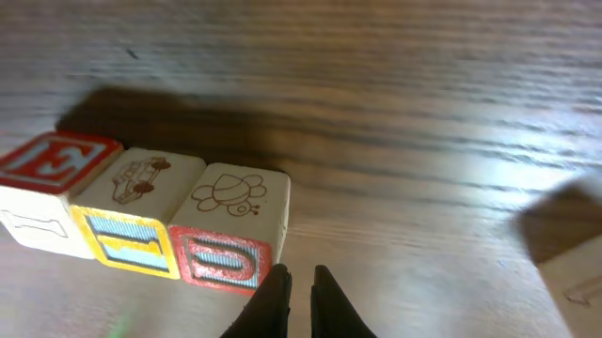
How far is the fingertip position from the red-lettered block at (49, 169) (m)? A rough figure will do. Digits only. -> 0.09
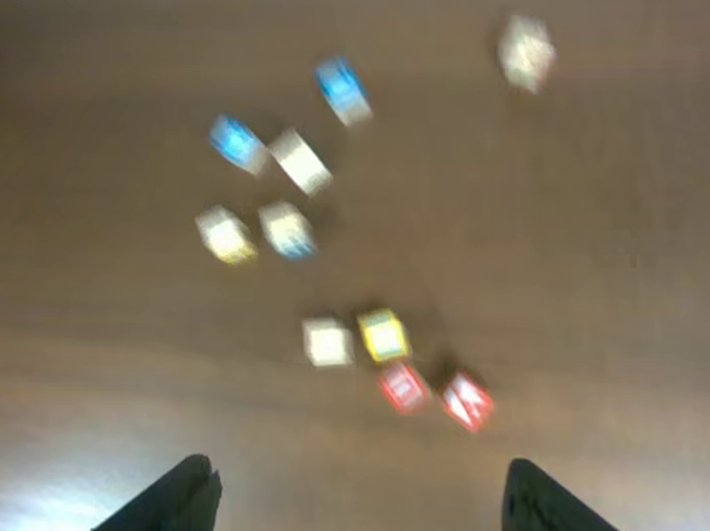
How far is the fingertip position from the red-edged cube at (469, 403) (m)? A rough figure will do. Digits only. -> 0.37
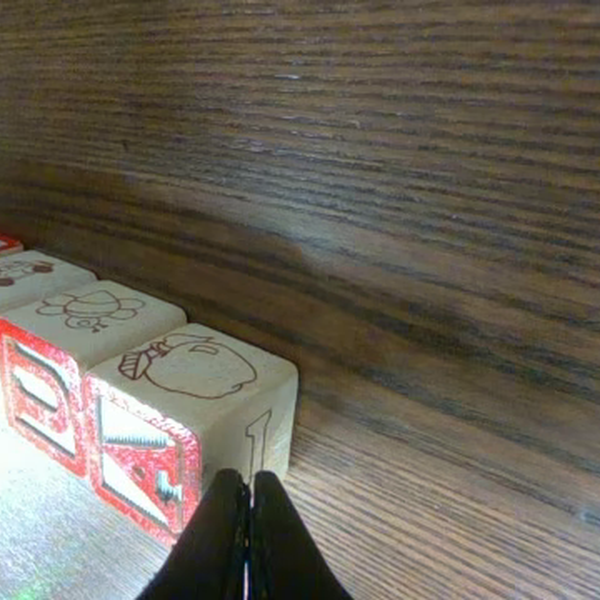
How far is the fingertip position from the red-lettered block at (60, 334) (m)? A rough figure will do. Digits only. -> 0.05
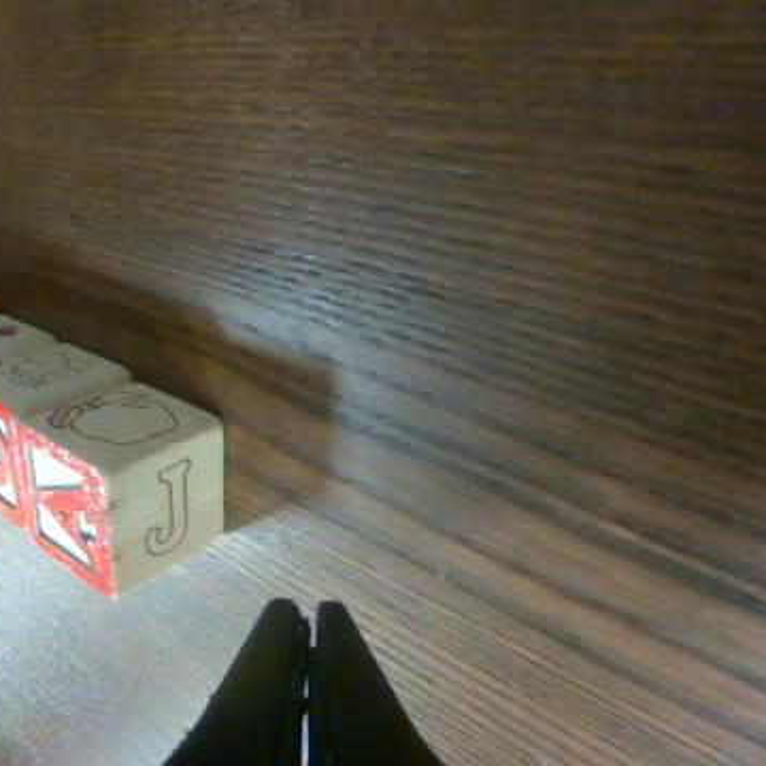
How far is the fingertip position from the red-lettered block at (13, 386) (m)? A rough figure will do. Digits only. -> 0.09
